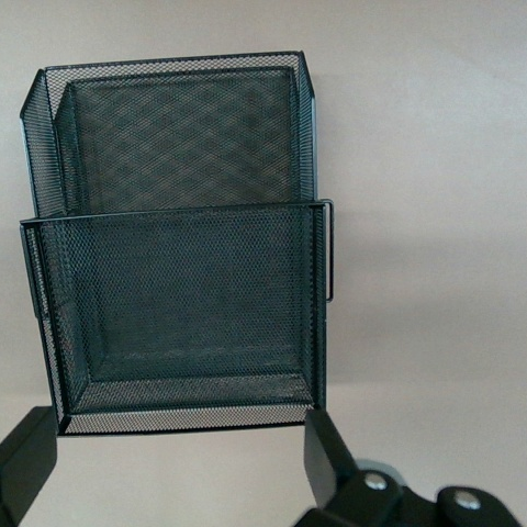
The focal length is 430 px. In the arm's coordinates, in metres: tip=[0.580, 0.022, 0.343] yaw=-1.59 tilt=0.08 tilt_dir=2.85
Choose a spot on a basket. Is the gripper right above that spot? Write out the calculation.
Basket: at (181, 317)
Going straight down, the gripper lands at: (206, 259)
Offset right in the picture: about -0.032 m
Offset up in the picture: about -0.072 m
Picture right, in the arm's axes = (cos(yaw), sin(yaw)) = (cos(-1.59), sin(-1.59)) = (-0.019, -1.000)
Picture up, in the arm's axes = (-sin(yaw), cos(yaw)) = (1.000, -0.019)
Move = offset right * picture right + offset up * picture up = -0.032 * (-0.019, -1.000) + (-0.072) * (1.000, -0.019) = (-0.071, 0.033) m
New position = tip + move = (0.580, 0.022) + (-0.071, 0.033) = (0.509, 0.055) m
Distance to move = sqrt((-0.071)^2 + 0.033^2) = 0.078 m
Lined up (within 0.02 m)? 0.078 >= 0.02, so no
